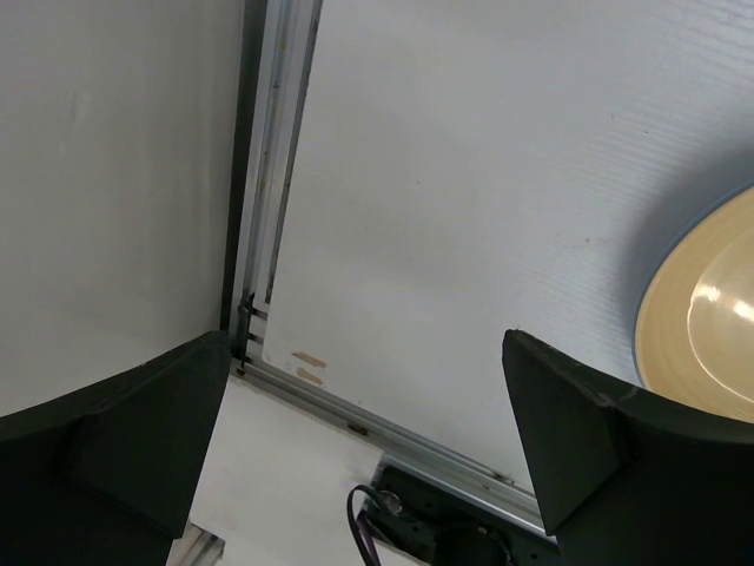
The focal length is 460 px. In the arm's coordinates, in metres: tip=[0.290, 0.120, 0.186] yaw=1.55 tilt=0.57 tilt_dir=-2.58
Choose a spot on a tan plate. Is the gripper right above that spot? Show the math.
Tan plate: pixel (695, 324)
Going straight down, the gripper lands at: (459, 212)
Gap right in the image ~ 0.145 m
Gap up in the image ~ -0.054 m
Image right, in the arm's axes = (cos(yaw), sin(yaw)) = (cos(1.55), sin(1.55)) = (0.021, 1.000)
Image up, in the arm's axes = (-sin(yaw), cos(yaw)) = (-1.000, 0.021)
Move = gap right * image right + gap up * image up = 0.145 * (0.021, 1.000) + (-0.054) * (-1.000, 0.021) = (0.057, 0.144) m
Target = tip + move = (0.290, 0.120) + (0.057, 0.144) = (0.347, 0.264) m
Length of the move = sqrt(0.057**2 + 0.144**2) = 0.155 m
Lined up (within 0.02 m)? 0.155 >= 0.02, so no
